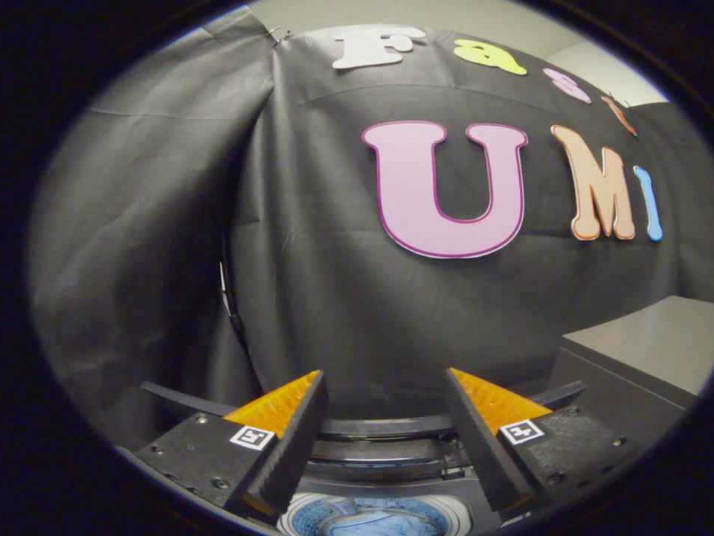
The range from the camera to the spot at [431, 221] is 385 millimeters.
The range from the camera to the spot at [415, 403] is 419 millimeters.
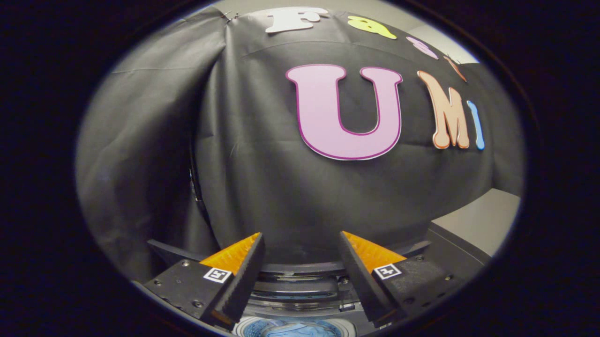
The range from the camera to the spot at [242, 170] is 359 millimeters.
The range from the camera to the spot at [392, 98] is 294 millimeters.
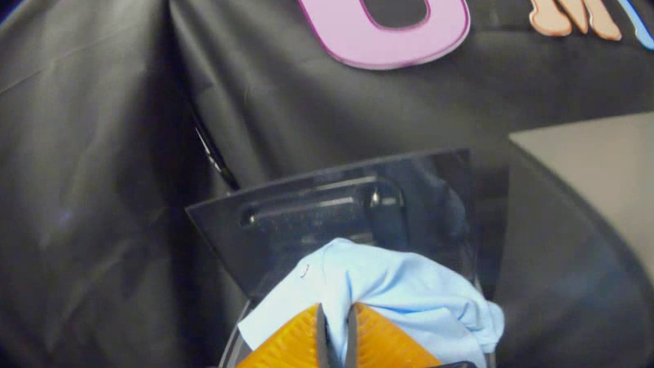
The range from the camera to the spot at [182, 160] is 427 millimeters.
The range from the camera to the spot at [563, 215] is 125 millimeters.
